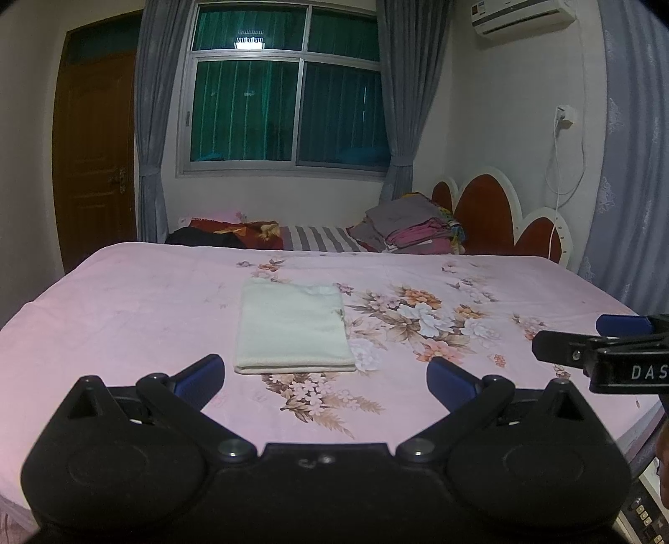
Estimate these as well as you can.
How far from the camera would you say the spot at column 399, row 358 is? 1.5 ft
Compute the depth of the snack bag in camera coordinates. I can't spot any snack bag.
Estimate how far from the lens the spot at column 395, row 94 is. 6.5 ft
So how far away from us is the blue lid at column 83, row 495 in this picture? There isn't a blue lid in this view.
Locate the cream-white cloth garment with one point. column 292, row 327
